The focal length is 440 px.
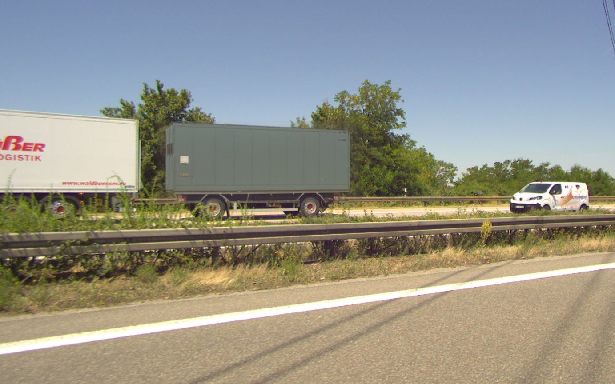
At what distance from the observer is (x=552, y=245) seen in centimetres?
1008

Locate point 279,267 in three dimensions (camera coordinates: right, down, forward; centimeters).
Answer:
(-45, 120, 739)

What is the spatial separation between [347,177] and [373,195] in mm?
9195

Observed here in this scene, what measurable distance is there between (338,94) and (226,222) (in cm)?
2745

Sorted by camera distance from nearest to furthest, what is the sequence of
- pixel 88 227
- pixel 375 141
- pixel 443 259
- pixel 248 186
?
pixel 88 227, pixel 443 259, pixel 248 186, pixel 375 141

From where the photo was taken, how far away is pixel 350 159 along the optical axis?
70.3 feet

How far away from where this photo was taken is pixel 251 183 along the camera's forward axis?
1938cm

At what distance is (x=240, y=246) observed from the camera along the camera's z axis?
770cm

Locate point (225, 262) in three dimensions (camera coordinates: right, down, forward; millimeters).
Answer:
(-1376, 1149, 7655)

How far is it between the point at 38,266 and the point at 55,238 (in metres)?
0.42

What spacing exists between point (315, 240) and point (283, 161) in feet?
38.6

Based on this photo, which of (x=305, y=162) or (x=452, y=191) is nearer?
(x=305, y=162)

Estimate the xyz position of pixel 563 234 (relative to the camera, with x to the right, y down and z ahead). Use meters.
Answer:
(6.67, 1.07, 10.83)

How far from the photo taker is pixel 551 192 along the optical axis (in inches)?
883

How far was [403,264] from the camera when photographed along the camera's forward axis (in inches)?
314

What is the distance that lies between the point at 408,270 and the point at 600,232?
7607 millimetres

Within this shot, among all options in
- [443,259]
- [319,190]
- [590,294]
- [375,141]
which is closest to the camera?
[590,294]

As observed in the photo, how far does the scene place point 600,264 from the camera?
785 cm

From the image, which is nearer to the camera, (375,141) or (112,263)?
(112,263)

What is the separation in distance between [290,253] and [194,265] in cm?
186

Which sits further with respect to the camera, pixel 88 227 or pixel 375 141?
pixel 375 141

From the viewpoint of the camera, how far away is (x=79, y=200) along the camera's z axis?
22.3ft

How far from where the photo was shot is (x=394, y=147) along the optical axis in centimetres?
3527
